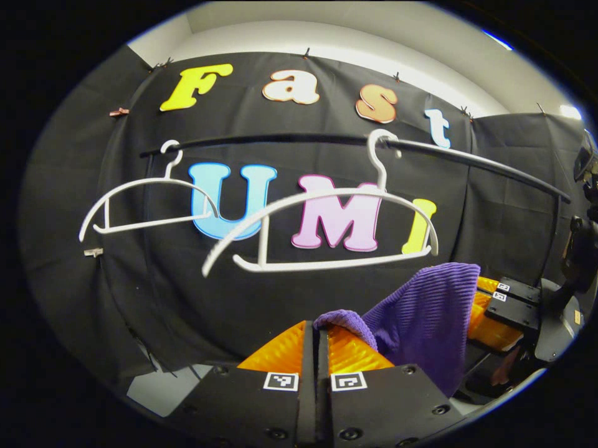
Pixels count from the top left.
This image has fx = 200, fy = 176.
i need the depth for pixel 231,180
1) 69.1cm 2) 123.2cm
1)
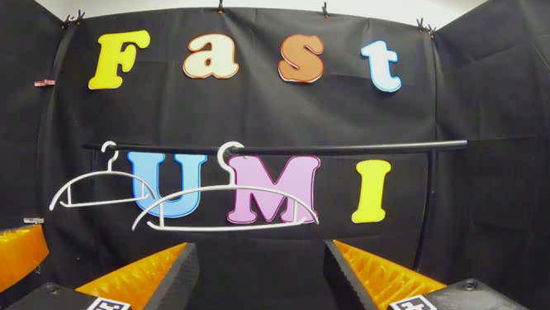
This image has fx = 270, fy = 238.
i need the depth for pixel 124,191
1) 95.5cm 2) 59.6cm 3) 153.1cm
1)
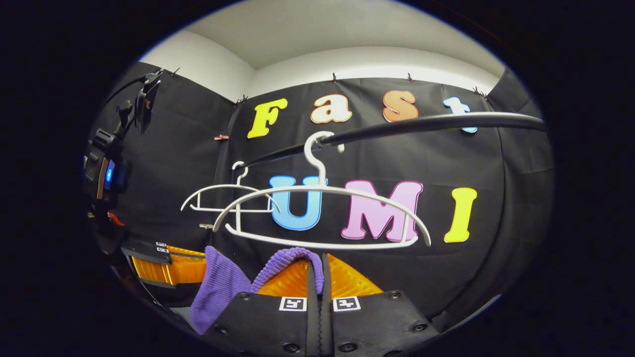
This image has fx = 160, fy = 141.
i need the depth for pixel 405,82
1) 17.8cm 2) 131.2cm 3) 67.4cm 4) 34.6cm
3)
